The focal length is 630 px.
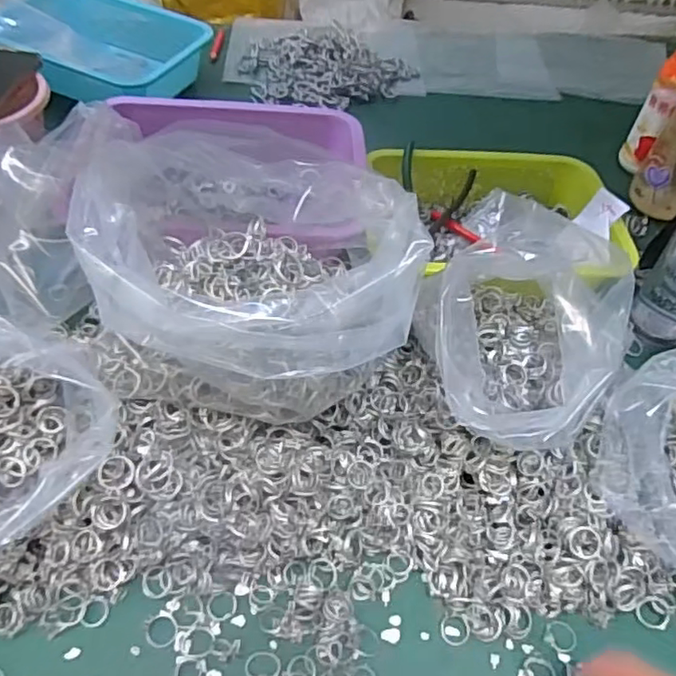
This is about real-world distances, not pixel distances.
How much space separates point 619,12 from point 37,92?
192.7 cm

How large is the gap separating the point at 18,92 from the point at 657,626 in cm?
79.0

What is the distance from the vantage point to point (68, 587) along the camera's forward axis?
43.3 centimetres

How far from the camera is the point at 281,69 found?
2.997 ft

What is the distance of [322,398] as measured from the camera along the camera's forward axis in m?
0.41

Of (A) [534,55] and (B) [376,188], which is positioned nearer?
(B) [376,188]

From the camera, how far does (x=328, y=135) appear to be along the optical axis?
2.381 ft

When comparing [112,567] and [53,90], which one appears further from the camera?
[53,90]

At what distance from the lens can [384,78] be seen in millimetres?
913

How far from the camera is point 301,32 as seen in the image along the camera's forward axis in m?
0.96

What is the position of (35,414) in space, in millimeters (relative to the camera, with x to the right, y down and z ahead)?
(-202, 51, 418)

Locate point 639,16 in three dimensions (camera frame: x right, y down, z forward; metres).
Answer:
(0.965, -1.028, 1.998)

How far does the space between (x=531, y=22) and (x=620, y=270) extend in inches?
65.96

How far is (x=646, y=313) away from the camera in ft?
2.06

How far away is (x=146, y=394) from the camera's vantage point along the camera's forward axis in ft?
1.41

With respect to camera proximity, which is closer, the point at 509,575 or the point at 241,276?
the point at 241,276

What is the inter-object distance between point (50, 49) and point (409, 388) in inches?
25.22

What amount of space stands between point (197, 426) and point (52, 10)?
0.72m

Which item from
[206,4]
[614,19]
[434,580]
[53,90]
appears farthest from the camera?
[614,19]

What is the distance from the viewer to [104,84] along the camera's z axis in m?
0.74

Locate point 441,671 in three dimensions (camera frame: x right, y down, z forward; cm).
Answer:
(7.0, 22.5, 42.2)

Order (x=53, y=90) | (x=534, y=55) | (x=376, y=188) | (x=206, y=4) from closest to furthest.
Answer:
(x=376, y=188) → (x=53, y=90) → (x=534, y=55) → (x=206, y=4)

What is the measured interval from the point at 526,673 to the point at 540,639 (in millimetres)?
27
